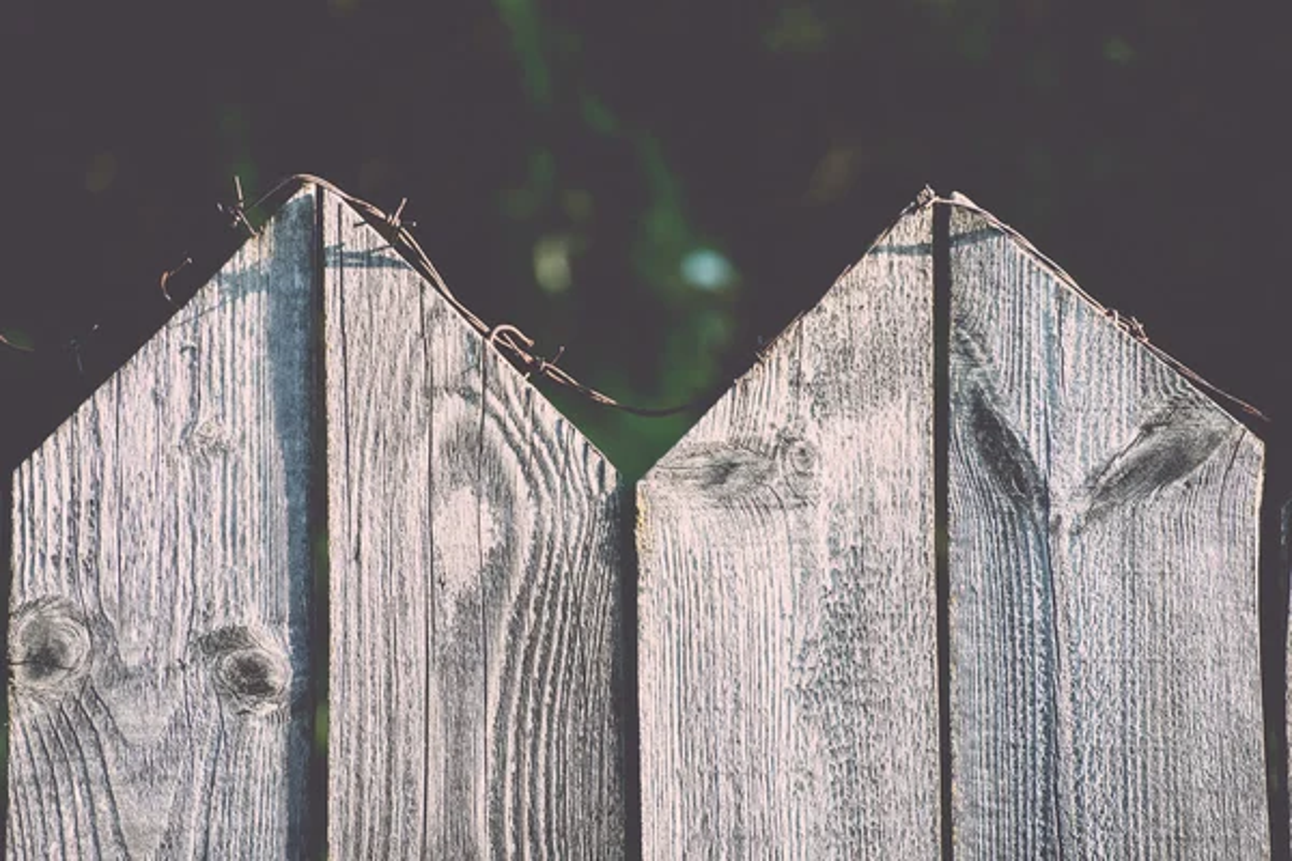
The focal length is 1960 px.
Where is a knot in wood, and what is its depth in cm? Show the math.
Location: (48, 646)
Endpoints: (44, 694), (52, 599)
Apparent size = √((52 - 44)² + (694 - 599)²) = 95 px
Actual size ≈ 3.2 cm
Depth = focal length · actual size / apparent size = 1960 · 3.2 / 95 = 66.0 cm
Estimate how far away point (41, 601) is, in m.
0.661
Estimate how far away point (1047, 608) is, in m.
0.670
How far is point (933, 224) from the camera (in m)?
0.667
